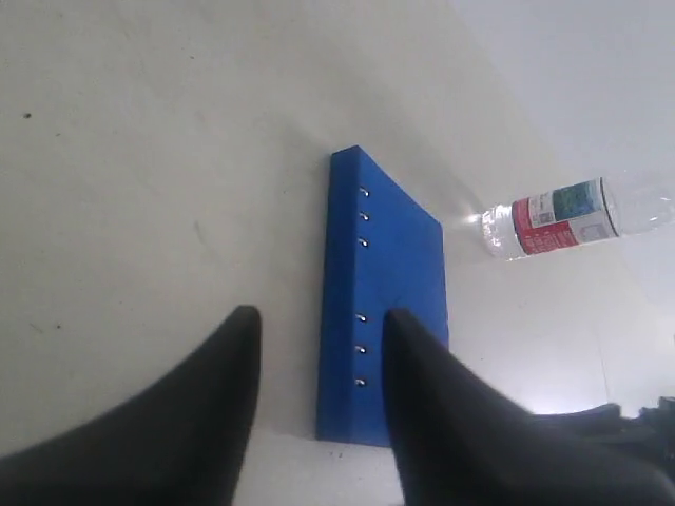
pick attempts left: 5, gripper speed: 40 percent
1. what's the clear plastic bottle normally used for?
it's normally used for holding something to drink.
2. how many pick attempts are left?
there are 5 pick attempts left.
3. How far off is the blue binder at column 397, row 273 from whoever took this picture?
Roughly 14.1 in.
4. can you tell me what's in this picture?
a blue boxy object with small shiny metal bits along one side and a clear plastic bottle are lying on a pale surface, with blurry dark gripper fingers in front.
